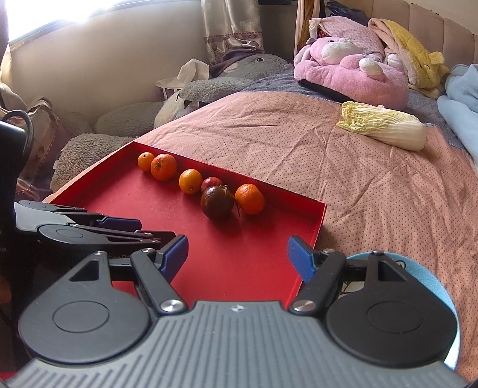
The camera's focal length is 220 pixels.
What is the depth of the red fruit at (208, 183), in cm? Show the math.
Physical span ~ 2.6 cm
Edge pixels: (201, 186), (220, 179)
Apparent span = sqrt((220 - 201)**2 + (186 - 179)**2) = 20 px
Depth = focal length * physical span / apparent span = 220 * 2.6 / 20 = 28.6 cm
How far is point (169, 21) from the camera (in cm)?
108.7
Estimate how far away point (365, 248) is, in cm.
23.7
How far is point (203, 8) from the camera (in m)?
1.17
